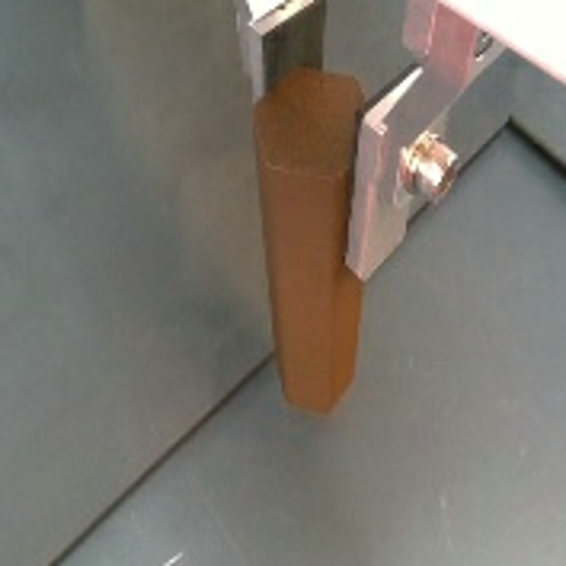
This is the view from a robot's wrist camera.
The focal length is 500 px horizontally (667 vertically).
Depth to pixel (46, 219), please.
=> Estimated at 18.2 centimetres.
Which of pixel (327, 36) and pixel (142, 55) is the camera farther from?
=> Pixel (327, 36) is farther.
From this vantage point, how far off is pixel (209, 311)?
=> It's about 21.7 centimetres away.
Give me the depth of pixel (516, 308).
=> Roughly 25.9 centimetres from the viewpoint.
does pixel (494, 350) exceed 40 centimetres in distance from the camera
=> No.
